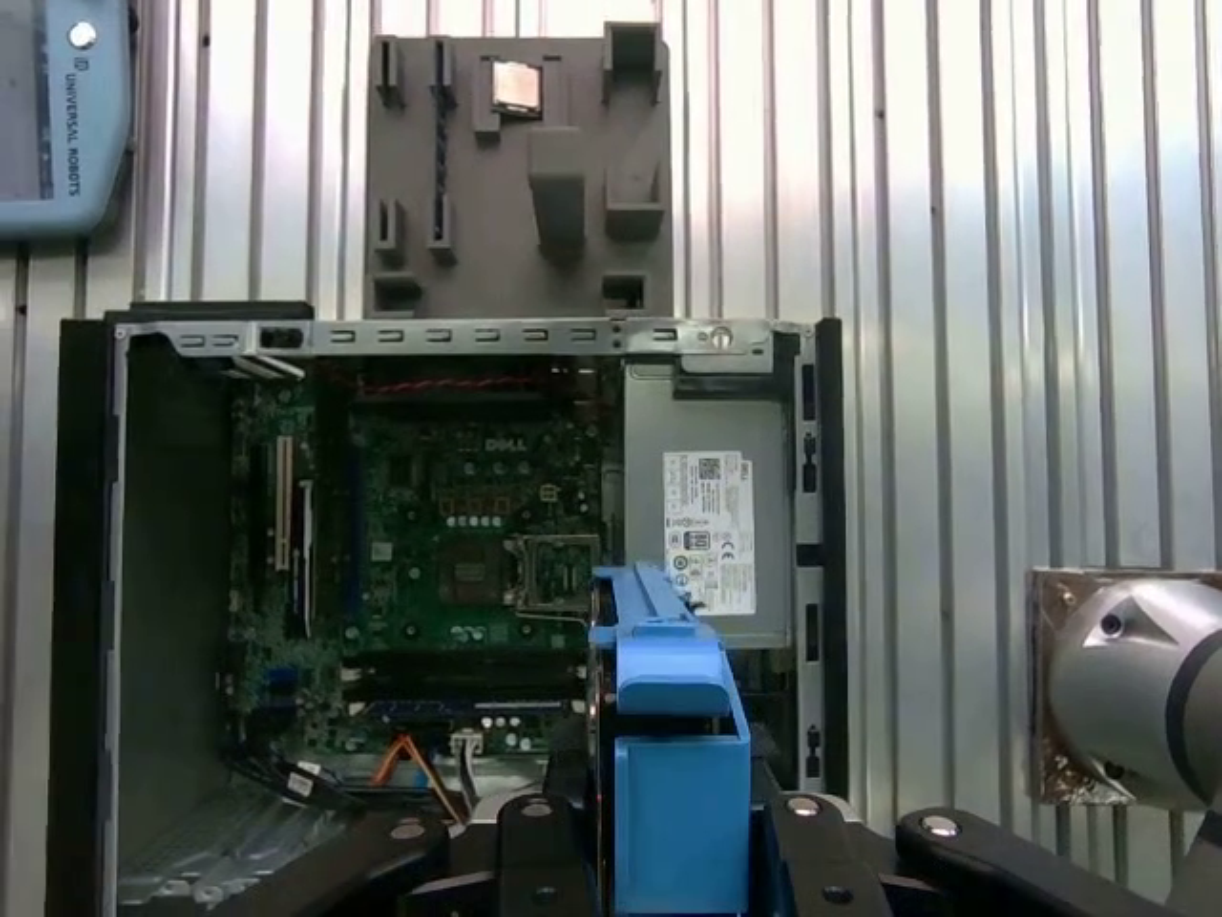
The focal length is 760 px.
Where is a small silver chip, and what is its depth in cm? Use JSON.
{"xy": [516, 81], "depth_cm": 51.5}
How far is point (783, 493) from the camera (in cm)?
36.1
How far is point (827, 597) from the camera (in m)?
0.350
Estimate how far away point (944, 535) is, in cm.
52.6
